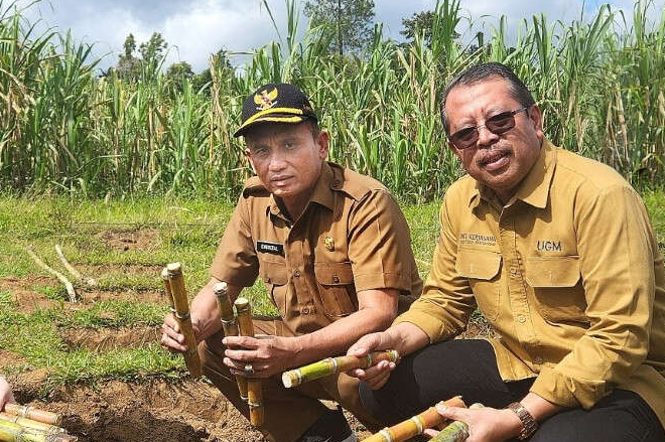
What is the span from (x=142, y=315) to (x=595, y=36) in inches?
215

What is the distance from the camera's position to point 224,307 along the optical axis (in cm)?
275

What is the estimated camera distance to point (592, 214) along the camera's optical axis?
2308 millimetres

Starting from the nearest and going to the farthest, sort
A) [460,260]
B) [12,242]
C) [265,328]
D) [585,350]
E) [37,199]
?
[585,350] → [460,260] → [265,328] → [12,242] → [37,199]

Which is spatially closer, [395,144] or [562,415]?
[562,415]

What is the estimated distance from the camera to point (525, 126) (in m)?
2.42

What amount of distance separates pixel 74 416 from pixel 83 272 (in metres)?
2.31

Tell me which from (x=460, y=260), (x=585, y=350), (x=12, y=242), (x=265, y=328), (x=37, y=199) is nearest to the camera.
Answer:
(x=585, y=350)

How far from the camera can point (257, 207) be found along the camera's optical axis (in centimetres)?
313

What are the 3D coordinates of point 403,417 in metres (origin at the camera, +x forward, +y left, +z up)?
(2.76, -0.22, -0.62)

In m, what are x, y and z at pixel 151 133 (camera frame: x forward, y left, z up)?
(8.62, 1.78, 0.86)

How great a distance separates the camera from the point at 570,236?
2.38m

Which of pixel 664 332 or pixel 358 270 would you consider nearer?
pixel 664 332

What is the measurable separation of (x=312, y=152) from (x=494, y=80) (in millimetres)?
738

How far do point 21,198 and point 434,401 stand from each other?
588 cm

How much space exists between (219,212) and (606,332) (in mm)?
5611

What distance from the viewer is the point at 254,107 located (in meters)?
2.92

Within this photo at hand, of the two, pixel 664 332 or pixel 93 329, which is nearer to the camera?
pixel 664 332

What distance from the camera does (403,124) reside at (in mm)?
8129

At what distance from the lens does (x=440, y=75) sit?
27.3 ft

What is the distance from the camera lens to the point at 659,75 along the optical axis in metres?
8.40

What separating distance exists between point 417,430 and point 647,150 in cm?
696

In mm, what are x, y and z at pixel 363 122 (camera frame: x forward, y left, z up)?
(8306, -276, 908)
